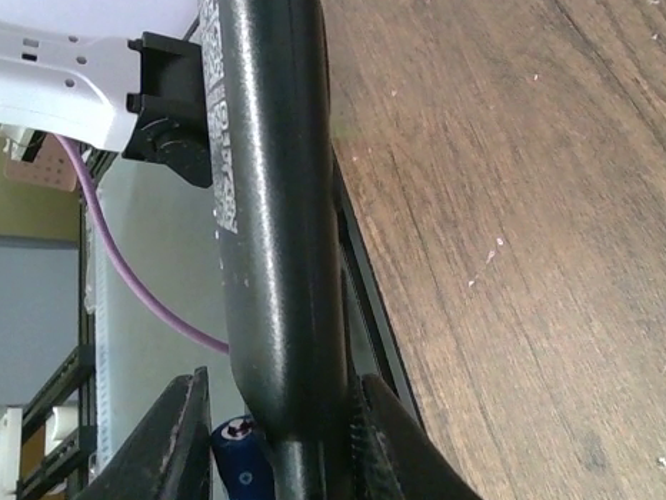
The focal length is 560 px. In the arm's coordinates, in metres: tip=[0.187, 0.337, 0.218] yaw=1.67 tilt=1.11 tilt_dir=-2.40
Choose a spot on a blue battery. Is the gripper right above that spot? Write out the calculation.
Blue battery: at (245, 470)
Spot straight below the gripper: (303, 408)
Gap right in the image ~ 0.002 m
Gap up in the image ~ -0.008 m
Image right, in the arm's axes = (cos(yaw), sin(yaw)) = (cos(1.67), sin(1.67)) = (-0.099, 0.995)
Image up, in the arm's axes = (-sin(yaw), cos(yaw)) = (-0.995, -0.099)
Move = gap right * image right + gap up * image up = 0.002 * (-0.099, 0.995) + (-0.008) * (-0.995, -0.099) = (0.008, 0.003) m
Target = tip + move = (0.187, 0.337) + (0.008, 0.003) = (0.195, 0.340) m
Distance to move = sqrt(0.008**2 + 0.003**2) = 0.009 m
Lined up (within 0.02 m)? 0.009 < 0.02, so yes
